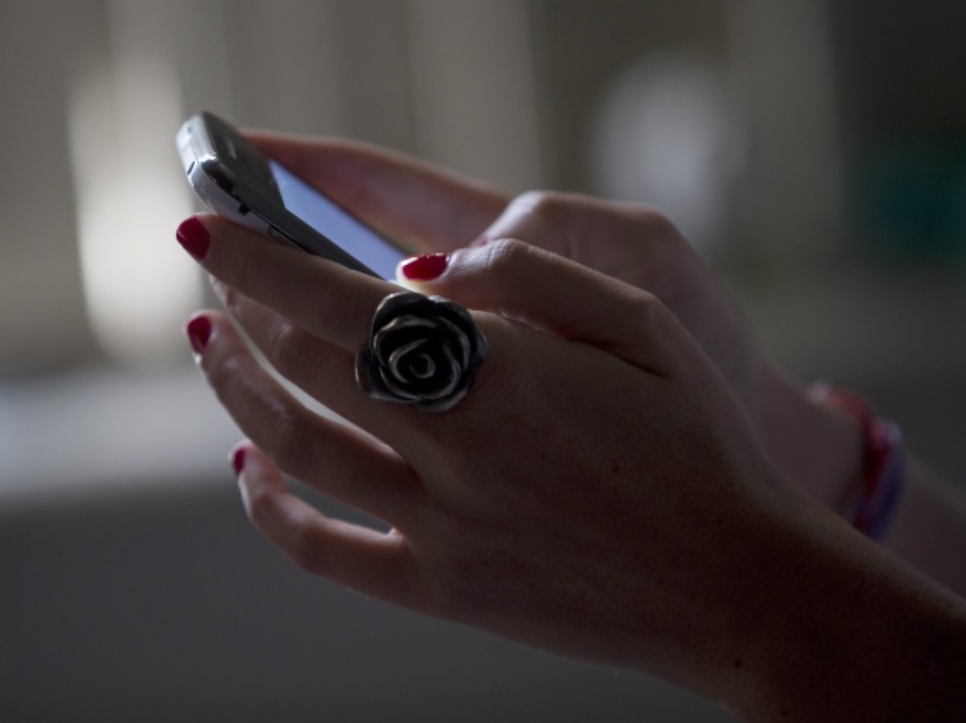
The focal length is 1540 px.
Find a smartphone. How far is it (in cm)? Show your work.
Pixel: (276, 198)
Edge pixels: (178, 137), (394, 274)
Span in the image = √((394 - 178)² + (274 - 137)²) = 256 px
Actual span ≈ 6.8 cm
Depth = focal length · actual span / span in the image = 1540 · 6.8 / 256 = 40.9 cm
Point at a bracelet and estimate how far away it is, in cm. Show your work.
Pixel: (873, 461)
Edge pixels: (849, 391), (884, 536)
Span in the image = √((884 - 849)² + (536 - 391)²) = 149 px
Actual span ≈ 5.4 cm
Depth = focal length · actual span / span in the image = 1540 · 5.4 / 149 = 55.8 cm
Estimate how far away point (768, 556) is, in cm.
38.2
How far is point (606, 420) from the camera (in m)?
0.37
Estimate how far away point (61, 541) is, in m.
0.66
